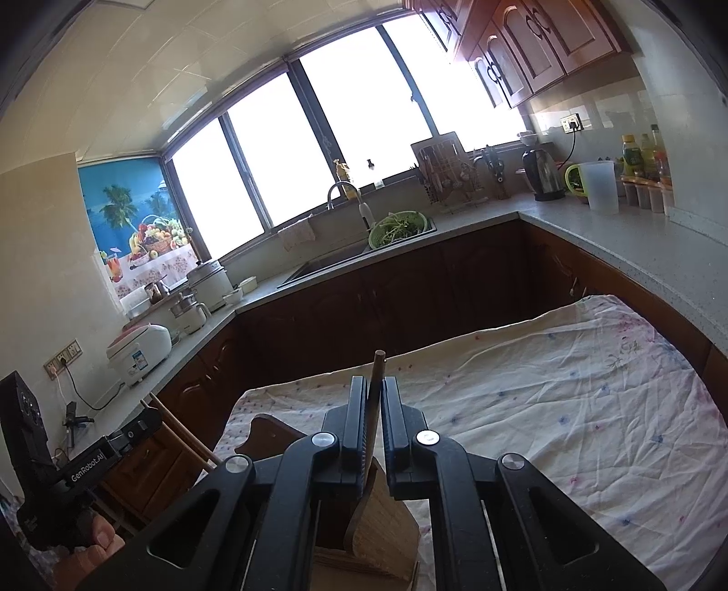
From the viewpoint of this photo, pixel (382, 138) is 152.1 cm away.
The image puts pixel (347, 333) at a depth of 130.7 cm.
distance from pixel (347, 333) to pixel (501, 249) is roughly 77.8 cm
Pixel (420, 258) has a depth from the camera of 110.5 cm.
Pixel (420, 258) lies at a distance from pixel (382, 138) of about 97.8 cm.
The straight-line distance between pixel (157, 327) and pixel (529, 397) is 136.6 cm.
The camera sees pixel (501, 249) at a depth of 102.4 cm.
